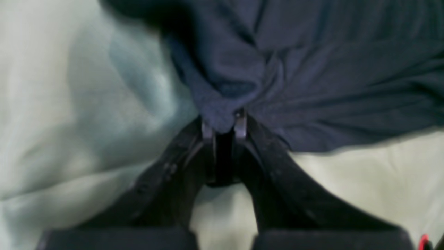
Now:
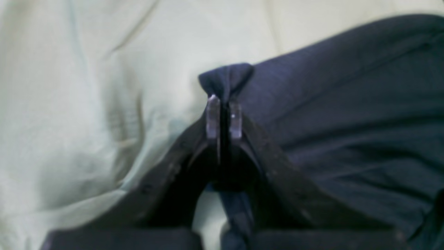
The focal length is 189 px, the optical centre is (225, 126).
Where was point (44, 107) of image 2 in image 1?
out of view
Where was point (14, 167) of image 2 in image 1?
out of view
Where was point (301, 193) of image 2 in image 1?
on the gripper
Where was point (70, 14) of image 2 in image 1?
out of view
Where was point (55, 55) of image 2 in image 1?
out of view
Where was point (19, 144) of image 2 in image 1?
out of view
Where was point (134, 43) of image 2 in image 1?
out of view
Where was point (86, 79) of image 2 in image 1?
out of view
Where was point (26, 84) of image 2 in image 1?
out of view
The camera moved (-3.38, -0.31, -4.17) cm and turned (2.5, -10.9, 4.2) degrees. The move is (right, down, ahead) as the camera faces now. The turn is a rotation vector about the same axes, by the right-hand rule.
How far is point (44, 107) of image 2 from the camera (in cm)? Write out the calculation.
In image 1: out of view, so can't triangulate
Estimated depth ≈ 16.5 cm
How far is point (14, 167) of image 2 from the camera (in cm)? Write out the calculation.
In image 1: out of view, so can't triangulate
Estimated depth ≈ 16.1 cm
